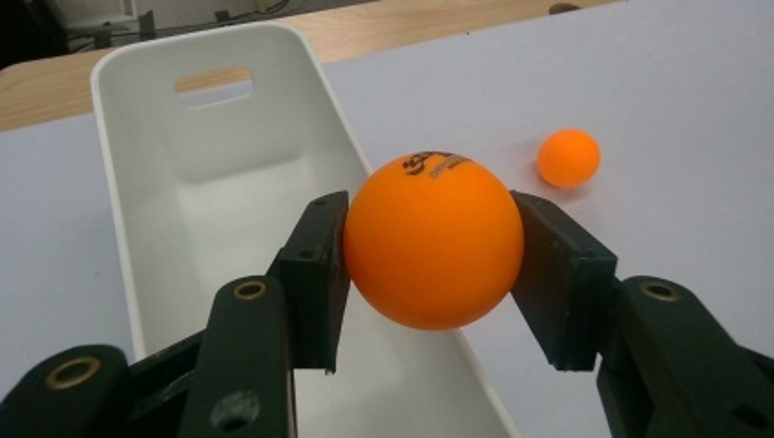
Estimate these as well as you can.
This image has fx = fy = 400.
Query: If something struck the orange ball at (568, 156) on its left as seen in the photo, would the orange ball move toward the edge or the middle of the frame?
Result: the edge
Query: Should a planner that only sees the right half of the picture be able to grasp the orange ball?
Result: yes
